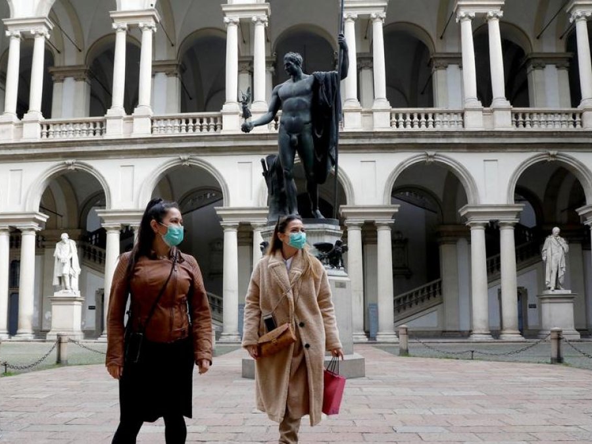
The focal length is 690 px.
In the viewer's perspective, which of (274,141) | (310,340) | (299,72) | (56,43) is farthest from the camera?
(56,43)

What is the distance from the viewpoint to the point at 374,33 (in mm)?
24104

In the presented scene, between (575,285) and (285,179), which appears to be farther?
(575,285)

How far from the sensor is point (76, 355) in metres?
15.9

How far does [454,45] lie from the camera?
89.1ft

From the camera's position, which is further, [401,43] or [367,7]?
[401,43]

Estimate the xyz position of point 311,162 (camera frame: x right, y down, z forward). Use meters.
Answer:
(0.23, -0.87, 10.05)

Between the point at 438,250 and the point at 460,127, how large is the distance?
7631mm

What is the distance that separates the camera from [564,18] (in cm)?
2680

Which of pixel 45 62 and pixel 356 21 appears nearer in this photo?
pixel 356 21

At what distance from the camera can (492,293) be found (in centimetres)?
2662

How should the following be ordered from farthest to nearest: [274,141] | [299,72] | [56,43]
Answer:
[56,43] > [274,141] > [299,72]

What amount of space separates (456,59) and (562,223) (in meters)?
7.69

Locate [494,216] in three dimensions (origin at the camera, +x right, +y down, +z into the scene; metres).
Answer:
(6.50, -0.17, 22.66)

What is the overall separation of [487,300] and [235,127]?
10.9m

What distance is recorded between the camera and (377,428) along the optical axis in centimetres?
603

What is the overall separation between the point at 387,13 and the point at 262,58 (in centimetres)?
667

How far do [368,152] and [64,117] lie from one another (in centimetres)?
1271

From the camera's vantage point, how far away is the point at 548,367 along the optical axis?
40.8ft

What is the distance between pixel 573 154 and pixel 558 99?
438 centimetres

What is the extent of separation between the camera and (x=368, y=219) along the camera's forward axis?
22.8 meters

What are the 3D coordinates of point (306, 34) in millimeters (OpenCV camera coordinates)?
(444, -8220, 30155)

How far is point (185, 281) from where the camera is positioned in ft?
13.2
